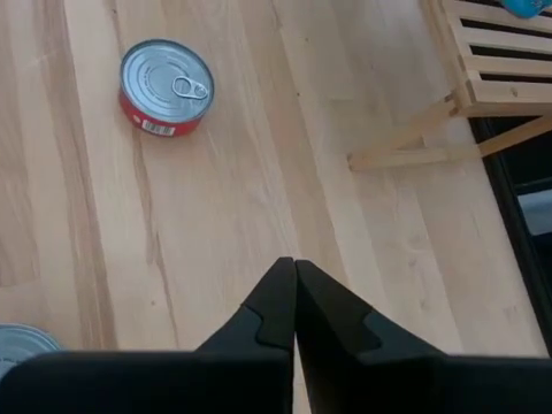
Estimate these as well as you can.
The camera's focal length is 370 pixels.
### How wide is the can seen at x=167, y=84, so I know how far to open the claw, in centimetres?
Around 8.3 centimetres

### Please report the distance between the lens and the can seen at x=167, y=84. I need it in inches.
Around 13.4 inches

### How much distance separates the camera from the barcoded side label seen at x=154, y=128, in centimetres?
Around 34.0 centimetres

